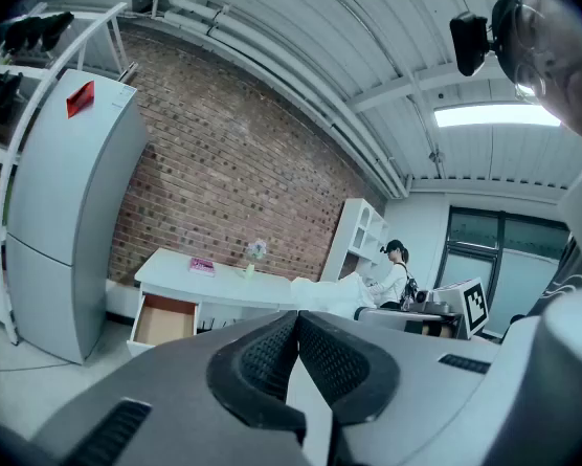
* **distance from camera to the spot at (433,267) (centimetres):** 207.4
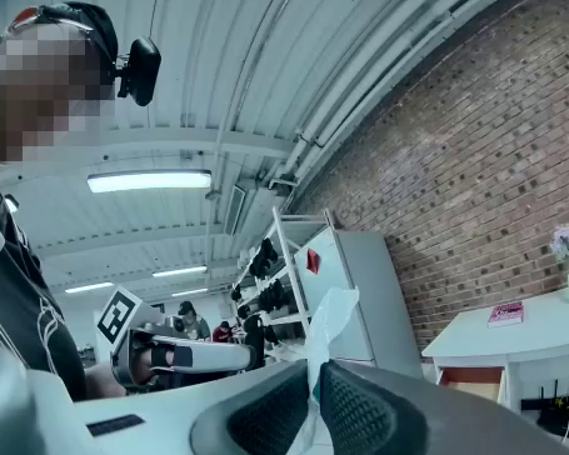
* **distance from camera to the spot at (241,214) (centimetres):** 309.8
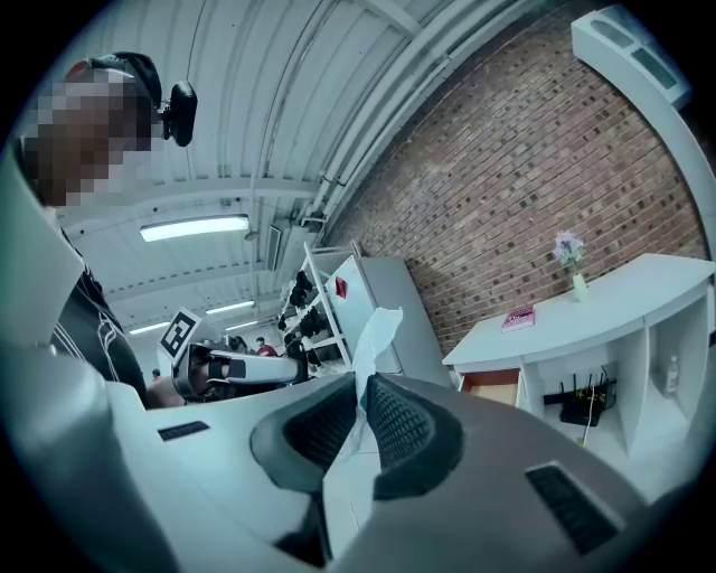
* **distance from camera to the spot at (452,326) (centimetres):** 136.4
